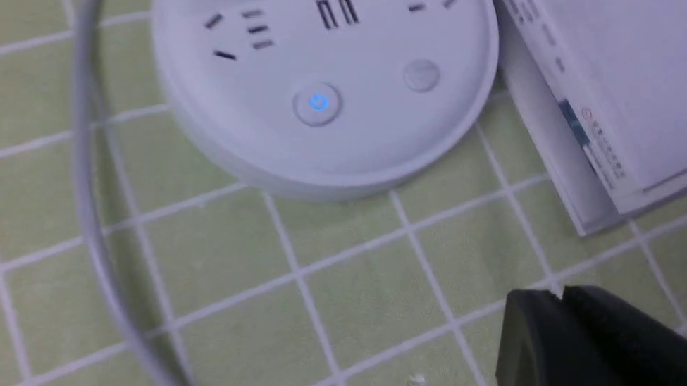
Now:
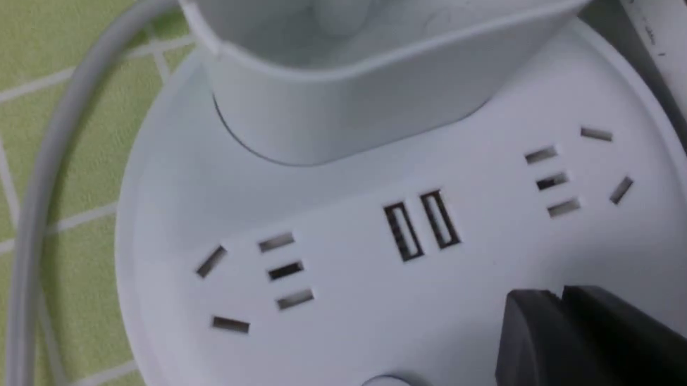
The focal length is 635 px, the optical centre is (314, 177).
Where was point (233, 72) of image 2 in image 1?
out of view
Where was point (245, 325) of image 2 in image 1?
[234, 57]
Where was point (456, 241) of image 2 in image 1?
[357, 21]
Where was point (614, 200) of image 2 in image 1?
[445, 5]
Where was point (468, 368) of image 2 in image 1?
[363, 86]
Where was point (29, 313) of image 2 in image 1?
[85, 69]
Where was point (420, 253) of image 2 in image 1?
[336, 26]
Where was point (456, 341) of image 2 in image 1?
[357, 72]
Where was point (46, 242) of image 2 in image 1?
[92, 33]
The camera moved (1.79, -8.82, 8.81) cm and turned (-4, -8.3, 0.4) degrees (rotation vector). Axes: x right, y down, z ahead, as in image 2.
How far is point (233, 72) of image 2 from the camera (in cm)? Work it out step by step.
Same point in image 1: out of view, so can't triangulate
Estimated depth ≈ 9.4 cm
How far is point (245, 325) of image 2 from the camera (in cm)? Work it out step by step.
Same point in image 1: (234, 57)
Lens distortion: small
Without the rotation = (234, 57) rotated by (4, 8.3, -0.4) degrees = (325, 12)
Parallax in y = 12 - 325 = -313 px
Pixels from centre = 12 - 177 = -165 px
Depth = (focal length · move down - pixels from centre · move ahead) / parallax = (635 · (-8.82) - (-165) · 8.81) / (-313) = (-5600.7 - (-1453.65)) / (-313) = -4147.05 / (-313) = 13.2 cm
